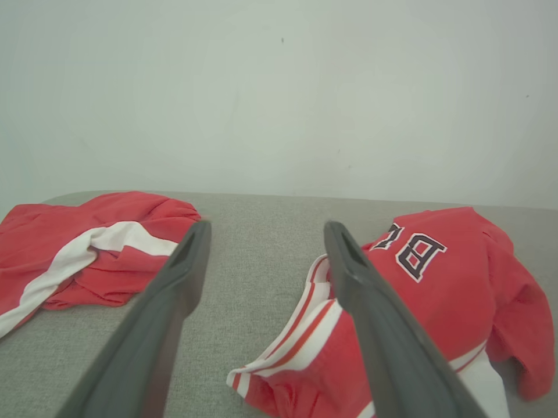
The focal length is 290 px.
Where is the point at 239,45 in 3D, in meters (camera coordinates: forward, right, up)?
(0.536, -0.075, 0.312)

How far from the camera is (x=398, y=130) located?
648 millimetres

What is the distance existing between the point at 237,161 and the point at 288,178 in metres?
0.124

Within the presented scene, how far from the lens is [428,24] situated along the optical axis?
56.7 cm

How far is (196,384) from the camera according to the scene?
0.186 m

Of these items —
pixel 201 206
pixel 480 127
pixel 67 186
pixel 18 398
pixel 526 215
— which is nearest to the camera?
pixel 18 398

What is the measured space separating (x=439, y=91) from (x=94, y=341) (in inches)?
28.97

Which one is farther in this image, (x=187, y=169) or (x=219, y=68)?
(x=187, y=169)

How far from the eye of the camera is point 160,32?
50.7 cm

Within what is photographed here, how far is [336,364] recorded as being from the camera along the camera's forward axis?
0.471 feet

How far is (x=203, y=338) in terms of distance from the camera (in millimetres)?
216

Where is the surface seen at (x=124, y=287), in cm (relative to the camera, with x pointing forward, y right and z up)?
(23.2, -13.6, -6.9)

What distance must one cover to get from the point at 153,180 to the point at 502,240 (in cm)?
61.3

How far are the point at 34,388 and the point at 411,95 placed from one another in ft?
2.410

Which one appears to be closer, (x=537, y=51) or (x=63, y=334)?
(x=63, y=334)

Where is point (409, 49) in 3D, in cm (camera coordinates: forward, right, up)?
(58.2, 26.0, 31.9)

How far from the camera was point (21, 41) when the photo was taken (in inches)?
18.69

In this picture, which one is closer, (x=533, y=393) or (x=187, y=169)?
(x=533, y=393)

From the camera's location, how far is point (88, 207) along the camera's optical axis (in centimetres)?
32.7

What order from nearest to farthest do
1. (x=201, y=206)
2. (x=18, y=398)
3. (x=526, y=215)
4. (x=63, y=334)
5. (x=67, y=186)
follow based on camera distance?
(x=18, y=398) < (x=63, y=334) < (x=201, y=206) < (x=526, y=215) < (x=67, y=186)

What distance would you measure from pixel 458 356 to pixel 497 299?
0.087m

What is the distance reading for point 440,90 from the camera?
623 millimetres

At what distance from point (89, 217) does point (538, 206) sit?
1.041 m
